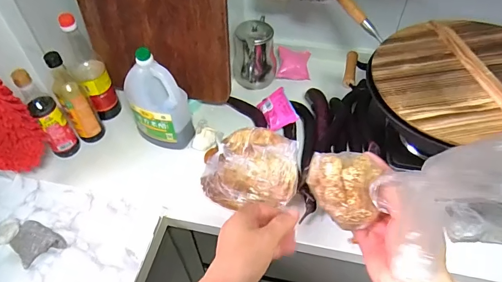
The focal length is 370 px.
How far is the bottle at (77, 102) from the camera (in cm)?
83.5
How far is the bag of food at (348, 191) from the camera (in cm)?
39.9
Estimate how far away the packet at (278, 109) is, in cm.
92.3
